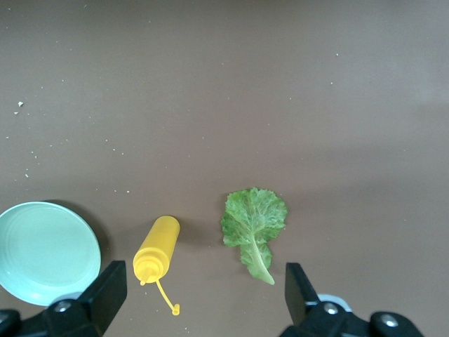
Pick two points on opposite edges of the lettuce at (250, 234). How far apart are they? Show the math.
True size ≈ 13.7 cm
Edges: (245, 264), (259, 189)
Size in pixels = sqrt((259 - 245)^2 + (264 - 189)^2) = 76 px
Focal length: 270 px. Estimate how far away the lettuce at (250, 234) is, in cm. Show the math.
Distance from the camera = focal length * true size / size in pixels = 270 * 13.7 / 76 = 48.7 cm
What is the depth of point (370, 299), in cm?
52.2
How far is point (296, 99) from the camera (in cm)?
45.3
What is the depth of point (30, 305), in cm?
52.0
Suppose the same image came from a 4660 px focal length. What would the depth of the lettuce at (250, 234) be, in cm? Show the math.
Distance from the camera = focal length * true size / size in pixels = 4660 * 13.7 / 76 = 840.0 cm
